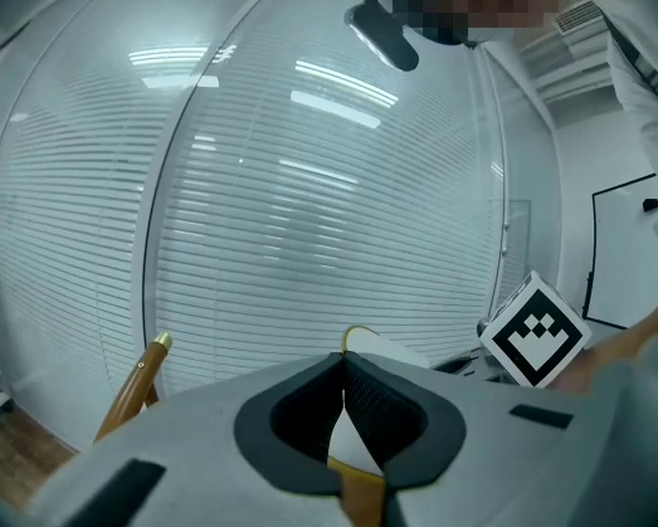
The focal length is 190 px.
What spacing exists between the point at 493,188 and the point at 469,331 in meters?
0.563

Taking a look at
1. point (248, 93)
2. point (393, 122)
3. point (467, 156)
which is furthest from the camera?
point (467, 156)

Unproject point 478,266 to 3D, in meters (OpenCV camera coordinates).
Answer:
(0.529, 0.011, 0.565)

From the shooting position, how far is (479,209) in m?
0.542

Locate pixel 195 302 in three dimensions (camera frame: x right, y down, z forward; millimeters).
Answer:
(-292, 86, 366)

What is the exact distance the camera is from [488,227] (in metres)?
0.561

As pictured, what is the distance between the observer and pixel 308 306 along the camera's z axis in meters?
0.436

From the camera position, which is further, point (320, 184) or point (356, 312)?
point (356, 312)

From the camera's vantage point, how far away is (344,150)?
0.414 metres

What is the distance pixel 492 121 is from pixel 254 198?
1024mm

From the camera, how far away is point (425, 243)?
49.4 cm

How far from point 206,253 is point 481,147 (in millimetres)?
953

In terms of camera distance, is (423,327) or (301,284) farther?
(423,327)

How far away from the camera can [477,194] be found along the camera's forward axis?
53.5 centimetres

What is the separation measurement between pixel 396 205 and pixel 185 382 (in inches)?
27.87

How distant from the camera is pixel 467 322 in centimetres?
58.3

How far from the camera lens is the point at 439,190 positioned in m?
0.491

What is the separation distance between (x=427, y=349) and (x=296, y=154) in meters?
0.670

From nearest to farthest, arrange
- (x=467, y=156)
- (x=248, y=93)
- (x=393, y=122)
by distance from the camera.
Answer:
(x=248, y=93)
(x=393, y=122)
(x=467, y=156)

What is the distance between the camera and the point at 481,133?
53.1cm

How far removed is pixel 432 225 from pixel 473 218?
8.03 inches

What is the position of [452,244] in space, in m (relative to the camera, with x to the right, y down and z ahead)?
(0.380, -0.057, 0.520)

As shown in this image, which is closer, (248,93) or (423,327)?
(248,93)
